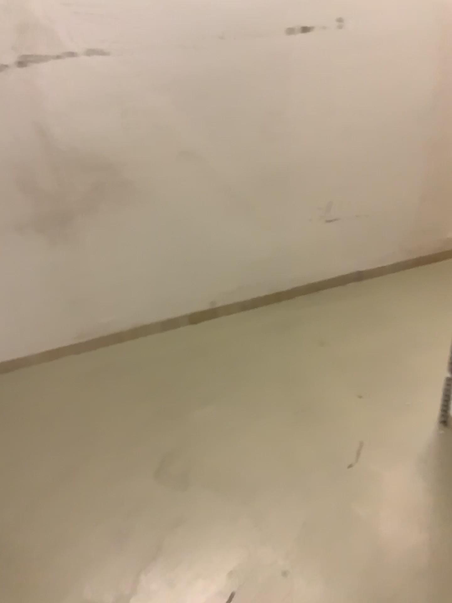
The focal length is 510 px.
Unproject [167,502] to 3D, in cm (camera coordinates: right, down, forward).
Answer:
(-20, 71, 175)

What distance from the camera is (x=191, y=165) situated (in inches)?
92.8

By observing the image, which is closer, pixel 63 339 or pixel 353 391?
pixel 353 391

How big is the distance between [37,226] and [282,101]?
1.25 meters

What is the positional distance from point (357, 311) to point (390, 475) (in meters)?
1.10

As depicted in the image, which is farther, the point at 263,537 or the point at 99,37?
the point at 99,37

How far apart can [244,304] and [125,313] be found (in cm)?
66

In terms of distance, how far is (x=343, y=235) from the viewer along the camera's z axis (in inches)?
112

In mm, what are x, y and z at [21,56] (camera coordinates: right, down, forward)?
(-777, -909, 1943)

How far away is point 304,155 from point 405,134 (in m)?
0.60

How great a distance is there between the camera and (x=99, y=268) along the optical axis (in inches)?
95.3

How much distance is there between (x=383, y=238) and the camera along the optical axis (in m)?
2.95

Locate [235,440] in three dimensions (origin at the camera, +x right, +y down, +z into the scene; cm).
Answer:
(4, 56, 196)

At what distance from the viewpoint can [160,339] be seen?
262cm

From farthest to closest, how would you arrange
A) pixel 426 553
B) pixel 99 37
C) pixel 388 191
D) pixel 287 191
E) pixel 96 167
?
pixel 388 191, pixel 287 191, pixel 96 167, pixel 99 37, pixel 426 553

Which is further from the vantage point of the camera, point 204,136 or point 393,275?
point 393,275

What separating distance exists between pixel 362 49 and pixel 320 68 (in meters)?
0.23

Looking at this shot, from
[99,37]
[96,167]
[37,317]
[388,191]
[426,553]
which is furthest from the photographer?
[388,191]

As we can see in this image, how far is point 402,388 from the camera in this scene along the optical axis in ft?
6.95

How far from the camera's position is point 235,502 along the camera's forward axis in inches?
67.6

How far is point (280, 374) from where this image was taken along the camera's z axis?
2287 mm

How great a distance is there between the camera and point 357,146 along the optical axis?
8.61 feet

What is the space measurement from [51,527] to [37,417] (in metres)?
0.60
